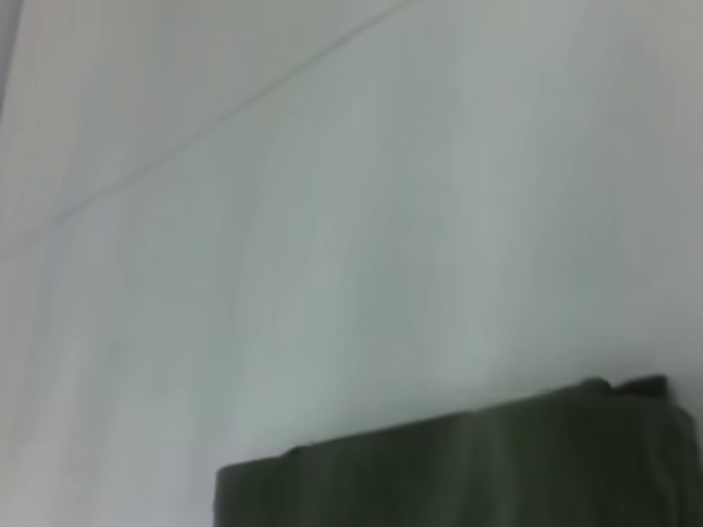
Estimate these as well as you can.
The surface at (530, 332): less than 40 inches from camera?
yes

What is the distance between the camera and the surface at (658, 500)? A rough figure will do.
13 inches

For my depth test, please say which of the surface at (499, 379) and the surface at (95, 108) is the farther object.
the surface at (95, 108)

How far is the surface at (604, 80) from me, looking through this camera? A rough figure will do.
17 inches

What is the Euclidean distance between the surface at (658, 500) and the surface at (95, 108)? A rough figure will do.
27 inches

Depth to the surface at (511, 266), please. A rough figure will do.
17 inches

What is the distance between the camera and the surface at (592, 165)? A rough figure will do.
16 inches

